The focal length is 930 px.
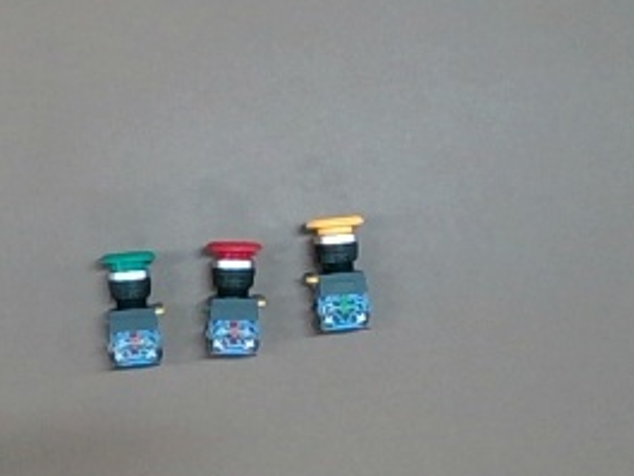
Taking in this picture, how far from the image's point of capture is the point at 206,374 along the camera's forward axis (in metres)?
0.644

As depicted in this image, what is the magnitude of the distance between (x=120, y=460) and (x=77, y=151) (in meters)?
0.219

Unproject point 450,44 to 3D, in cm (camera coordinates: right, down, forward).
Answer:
(9.0, -13.5, 68.0)

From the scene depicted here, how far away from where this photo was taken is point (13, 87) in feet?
2.071

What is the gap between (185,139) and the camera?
649mm

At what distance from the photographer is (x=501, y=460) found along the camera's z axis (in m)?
0.673

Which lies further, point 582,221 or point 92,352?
point 582,221

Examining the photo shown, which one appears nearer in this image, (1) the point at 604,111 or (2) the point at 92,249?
(2) the point at 92,249

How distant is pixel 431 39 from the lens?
2.223 feet

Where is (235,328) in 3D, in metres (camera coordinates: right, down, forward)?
(-0.055, 0.061, 0.622)

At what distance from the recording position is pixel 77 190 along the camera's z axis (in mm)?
636

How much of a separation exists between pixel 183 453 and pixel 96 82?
0.878ft

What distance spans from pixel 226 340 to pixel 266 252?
0.072 meters

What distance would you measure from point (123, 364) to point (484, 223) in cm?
27.1

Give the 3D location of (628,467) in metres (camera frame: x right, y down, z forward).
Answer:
(0.215, 0.163, 0.687)

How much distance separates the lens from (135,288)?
24.29 inches

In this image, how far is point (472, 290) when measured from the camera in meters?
0.675

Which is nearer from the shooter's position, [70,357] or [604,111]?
[70,357]

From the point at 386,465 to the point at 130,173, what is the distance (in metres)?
0.273

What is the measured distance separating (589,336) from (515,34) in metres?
0.217

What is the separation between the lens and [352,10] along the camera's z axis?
67.0 centimetres
